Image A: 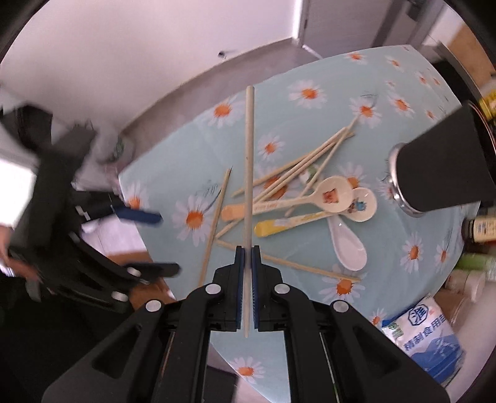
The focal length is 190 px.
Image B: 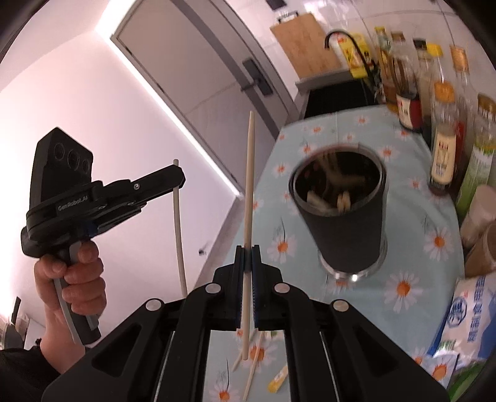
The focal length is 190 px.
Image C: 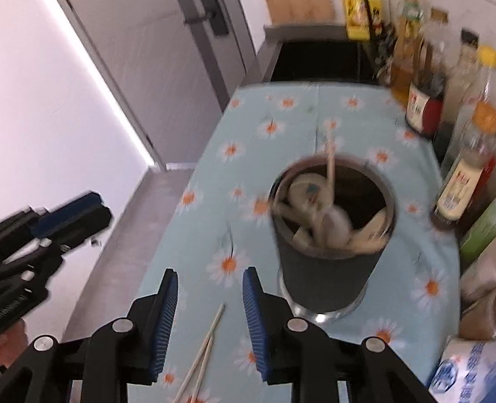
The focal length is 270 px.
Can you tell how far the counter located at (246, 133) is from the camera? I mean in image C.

545 millimeters

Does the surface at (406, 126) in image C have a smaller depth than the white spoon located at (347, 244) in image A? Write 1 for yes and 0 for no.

0

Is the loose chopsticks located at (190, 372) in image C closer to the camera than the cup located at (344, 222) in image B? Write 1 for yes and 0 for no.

0

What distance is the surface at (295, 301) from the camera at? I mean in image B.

67 millimeters

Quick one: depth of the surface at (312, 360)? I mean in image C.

63 millimeters

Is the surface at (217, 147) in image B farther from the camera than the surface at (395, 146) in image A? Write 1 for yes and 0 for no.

1

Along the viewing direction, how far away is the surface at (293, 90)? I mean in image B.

967 millimeters

